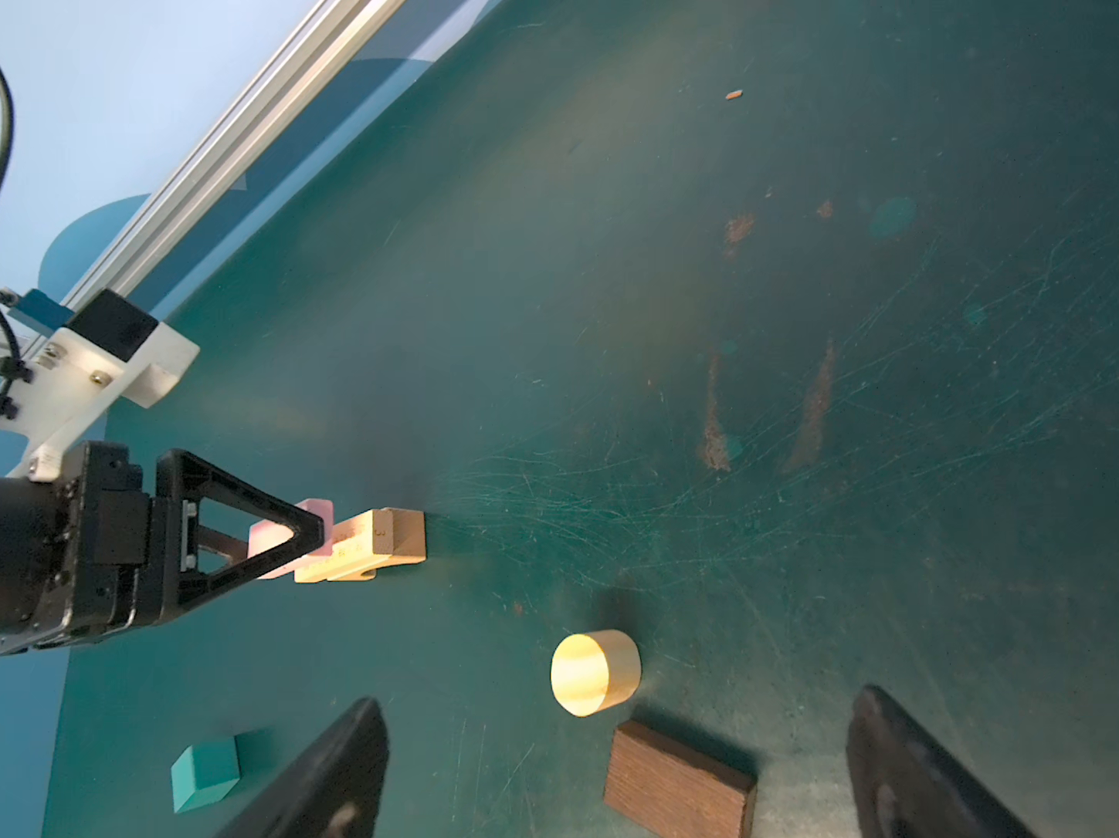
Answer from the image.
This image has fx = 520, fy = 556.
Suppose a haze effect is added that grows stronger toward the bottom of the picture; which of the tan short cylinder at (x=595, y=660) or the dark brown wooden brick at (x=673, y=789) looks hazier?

the dark brown wooden brick

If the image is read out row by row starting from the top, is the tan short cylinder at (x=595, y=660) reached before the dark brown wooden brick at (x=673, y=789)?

yes

